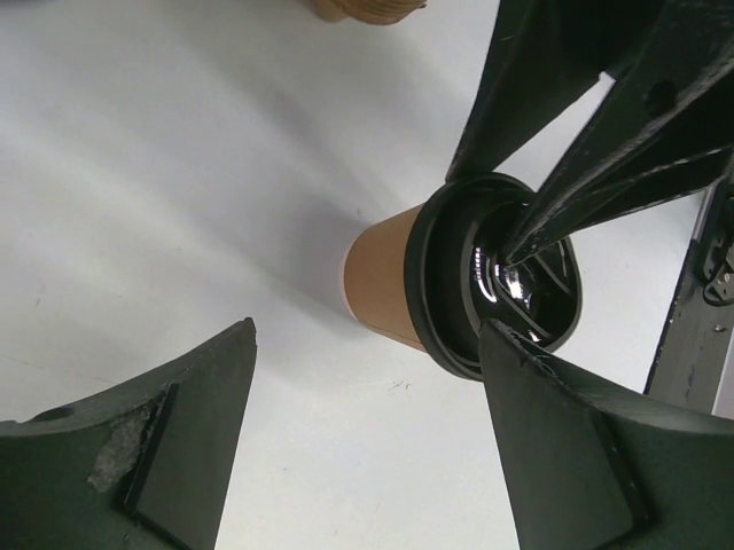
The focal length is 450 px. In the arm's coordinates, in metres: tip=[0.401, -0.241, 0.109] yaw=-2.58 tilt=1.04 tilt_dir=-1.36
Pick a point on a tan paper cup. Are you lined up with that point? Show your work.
Tan paper cup: pixel (375, 258)
Spot straight below the gripper: (274, 323)
Gap right in the picture ≈ 0.035 m
Gap up in the picture ≈ 0.031 m
Picture right, in the arm's axes = (cos(yaw), sin(yaw)) = (cos(-2.58), sin(-2.58)) = (-0.846, -0.533)
Picture up, in the arm's axes = (-sin(yaw), cos(yaw)) = (0.533, -0.846)
Move = gap right × picture right + gap up × picture up = 0.035 × (-0.846, -0.533) + 0.031 × (0.533, -0.846) = (-0.013, -0.045) m
Goal = tip + move = (0.401, -0.241) + (-0.013, -0.045) = (0.388, -0.286) m
Distance to move = √((-0.013)² + (-0.045)²) = 0.047 m
Lined up (within 0.02 m)? 0.047 ≥ 0.02, so no
